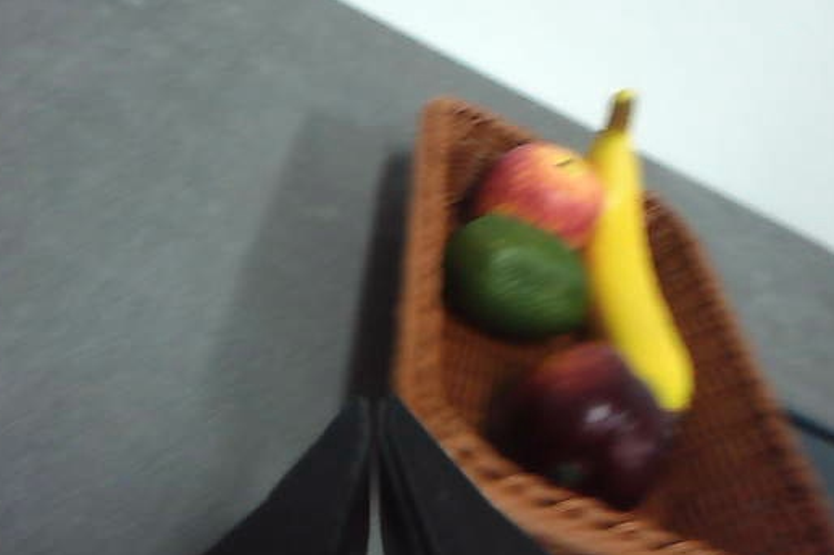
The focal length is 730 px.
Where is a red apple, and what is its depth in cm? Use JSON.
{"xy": [541, 192], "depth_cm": 39.1}
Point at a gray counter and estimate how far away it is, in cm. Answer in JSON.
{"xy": [91, 260], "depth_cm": 29.9}
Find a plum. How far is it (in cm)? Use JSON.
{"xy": [581, 420], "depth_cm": 28.7}
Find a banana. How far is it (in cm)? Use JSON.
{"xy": [629, 260], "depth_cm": 40.4}
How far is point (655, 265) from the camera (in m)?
0.46
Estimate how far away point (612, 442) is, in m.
0.28
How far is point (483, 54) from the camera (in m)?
0.71
